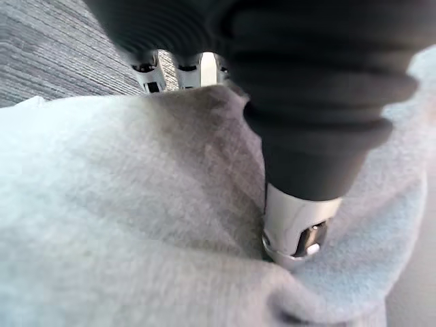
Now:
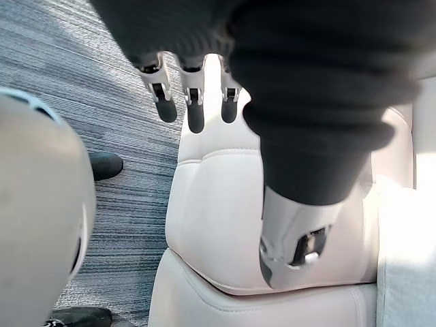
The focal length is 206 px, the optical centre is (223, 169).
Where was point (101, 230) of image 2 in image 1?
hidden
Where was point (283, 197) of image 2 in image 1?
on the gripper
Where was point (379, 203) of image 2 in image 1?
out of view
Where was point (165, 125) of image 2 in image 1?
hidden
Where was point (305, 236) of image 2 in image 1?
on the gripper
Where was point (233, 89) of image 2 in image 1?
moved
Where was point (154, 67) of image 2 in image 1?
on the gripper
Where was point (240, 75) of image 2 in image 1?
on the gripper
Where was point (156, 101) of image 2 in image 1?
moved
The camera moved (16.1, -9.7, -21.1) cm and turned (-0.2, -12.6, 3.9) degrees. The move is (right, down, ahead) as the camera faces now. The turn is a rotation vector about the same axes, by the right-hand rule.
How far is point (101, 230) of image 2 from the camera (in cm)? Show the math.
Same point in image 1: hidden, so can't triangulate
Estimated depth: about 52.2 cm
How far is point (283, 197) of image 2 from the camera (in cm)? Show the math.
Same point in image 1: it moves with the camera, so can't triangulate
Estimated depth: about 7.5 cm
